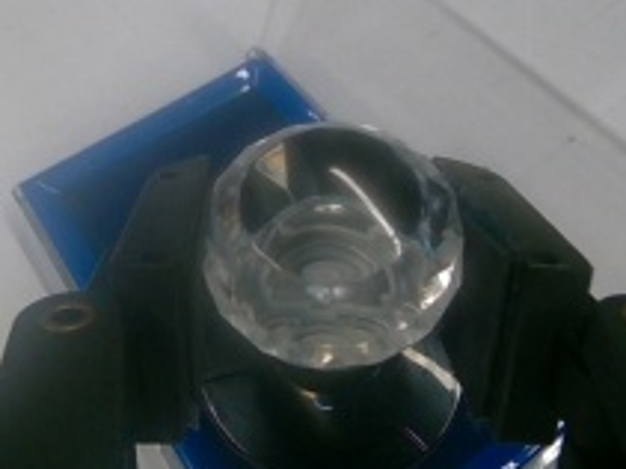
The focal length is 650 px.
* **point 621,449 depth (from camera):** 6.6 cm.
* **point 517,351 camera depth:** 8.1 cm.
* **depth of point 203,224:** 8.6 cm.
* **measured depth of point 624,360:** 6.6 cm.
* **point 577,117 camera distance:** 20.9 cm.
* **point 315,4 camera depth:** 23.3 cm.
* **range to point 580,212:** 19.2 cm.
